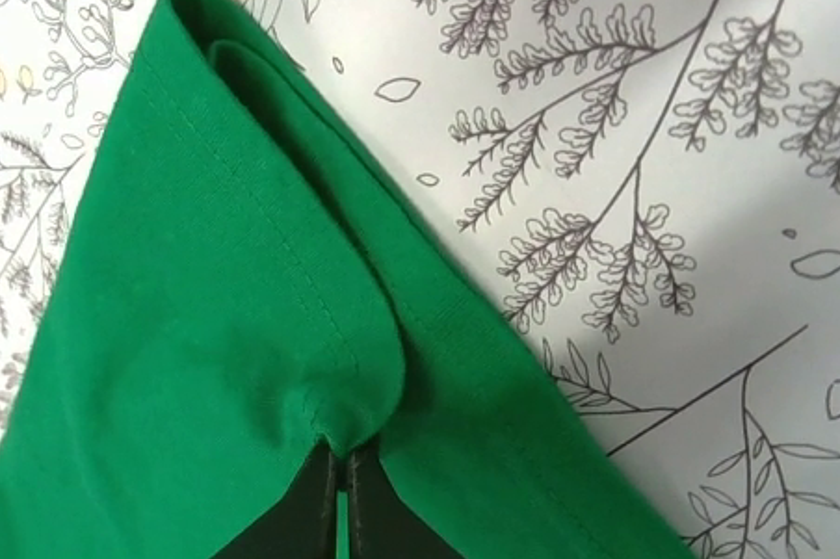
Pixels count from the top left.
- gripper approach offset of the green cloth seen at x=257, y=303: 0.037 metres
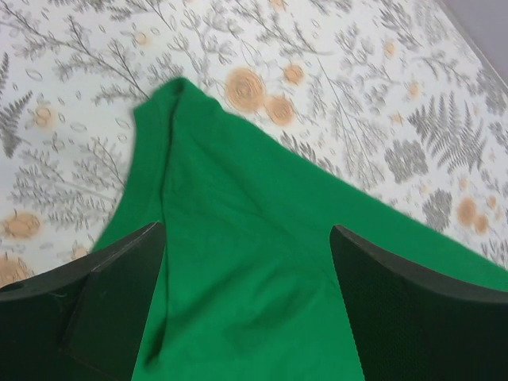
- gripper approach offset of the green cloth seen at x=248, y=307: 0.024 metres
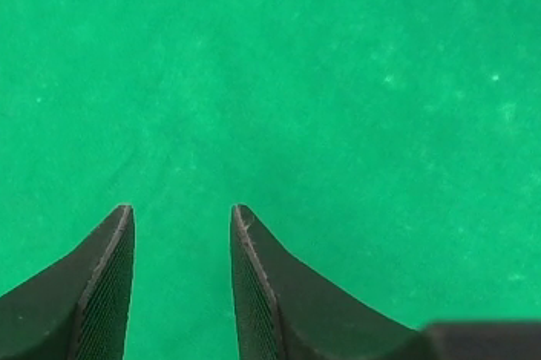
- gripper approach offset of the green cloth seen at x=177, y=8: 0.124 metres
